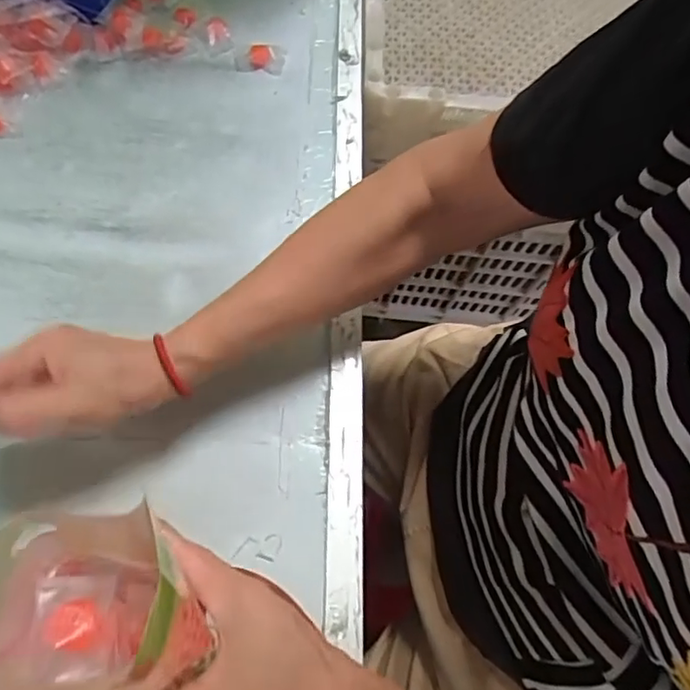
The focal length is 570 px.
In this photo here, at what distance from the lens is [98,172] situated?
0.489 m

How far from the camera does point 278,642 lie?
271 millimetres

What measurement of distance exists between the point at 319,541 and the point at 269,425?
87 millimetres

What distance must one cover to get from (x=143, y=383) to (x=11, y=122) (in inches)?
13.59

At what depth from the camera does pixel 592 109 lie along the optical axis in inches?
10.57

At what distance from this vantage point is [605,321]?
27.5 cm

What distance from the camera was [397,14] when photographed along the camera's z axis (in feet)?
2.161

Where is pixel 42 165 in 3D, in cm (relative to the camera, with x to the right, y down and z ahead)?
(-28.3, -16.7, 48.9)

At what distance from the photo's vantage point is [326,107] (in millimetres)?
556

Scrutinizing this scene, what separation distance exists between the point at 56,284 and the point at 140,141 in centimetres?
16.1

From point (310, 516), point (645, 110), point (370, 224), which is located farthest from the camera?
point (310, 516)

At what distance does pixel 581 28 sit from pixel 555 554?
60.8 centimetres

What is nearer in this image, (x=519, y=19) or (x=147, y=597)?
(x=147, y=597)

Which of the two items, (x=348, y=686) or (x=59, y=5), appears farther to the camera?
(x=59, y=5)

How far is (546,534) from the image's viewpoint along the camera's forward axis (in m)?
0.364

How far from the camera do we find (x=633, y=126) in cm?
25.5

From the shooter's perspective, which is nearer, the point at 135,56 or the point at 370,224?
the point at 370,224

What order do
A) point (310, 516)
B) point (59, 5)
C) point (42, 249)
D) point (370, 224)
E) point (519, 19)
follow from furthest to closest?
point (519, 19)
point (59, 5)
point (42, 249)
point (310, 516)
point (370, 224)

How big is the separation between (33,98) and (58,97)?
0.024m

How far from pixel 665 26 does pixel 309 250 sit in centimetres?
21.0

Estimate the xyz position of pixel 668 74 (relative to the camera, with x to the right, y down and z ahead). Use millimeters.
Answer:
(132, -112, 234)

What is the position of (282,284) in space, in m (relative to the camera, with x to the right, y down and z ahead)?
(-0.041, -0.039, 0.353)

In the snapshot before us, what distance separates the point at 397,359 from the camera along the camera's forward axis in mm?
588
